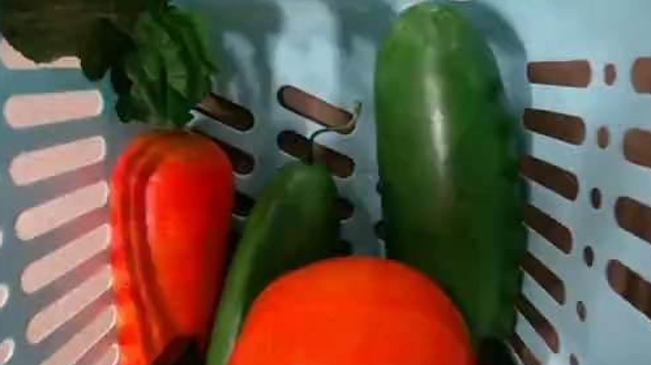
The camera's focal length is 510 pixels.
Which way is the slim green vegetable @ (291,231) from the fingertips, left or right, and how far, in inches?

Probably 0.7 inches to the left.

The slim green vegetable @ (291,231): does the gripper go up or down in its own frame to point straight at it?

In the gripper's frame, pointing straight at the slim green vegetable @ (291,231) requires the gripper to move up.

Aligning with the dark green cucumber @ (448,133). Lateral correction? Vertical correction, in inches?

Needs 1.4 inches to the right and 2.5 inches up to point at the dark green cucumber @ (448,133).

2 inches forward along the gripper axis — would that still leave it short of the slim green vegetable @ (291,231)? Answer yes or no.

No.

